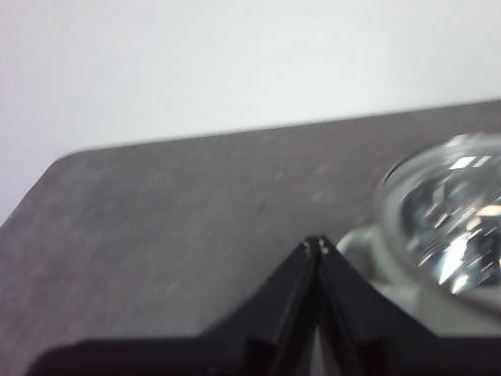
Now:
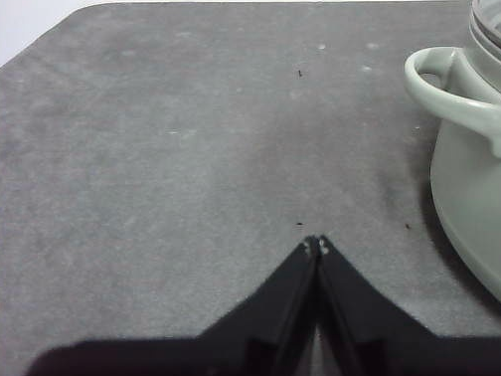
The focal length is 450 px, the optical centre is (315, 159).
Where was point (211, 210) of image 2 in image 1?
hidden
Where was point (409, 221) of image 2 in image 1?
hidden
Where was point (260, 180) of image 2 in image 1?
hidden
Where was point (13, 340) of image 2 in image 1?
out of view
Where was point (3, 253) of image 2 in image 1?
out of view
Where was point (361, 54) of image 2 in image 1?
[311, 181]
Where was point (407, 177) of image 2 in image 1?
hidden
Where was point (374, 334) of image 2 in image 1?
on the gripper
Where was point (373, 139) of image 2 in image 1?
hidden
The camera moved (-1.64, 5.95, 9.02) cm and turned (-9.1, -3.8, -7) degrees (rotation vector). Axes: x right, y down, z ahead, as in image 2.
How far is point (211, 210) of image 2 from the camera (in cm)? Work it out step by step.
Same point in image 1: hidden, so can't triangulate
Depth by eye ≈ 31.9 cm
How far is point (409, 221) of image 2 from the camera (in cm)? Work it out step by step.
Same point in image 1: hidden, so can't triangulate
Depth by eye ≈ 30.9 cm
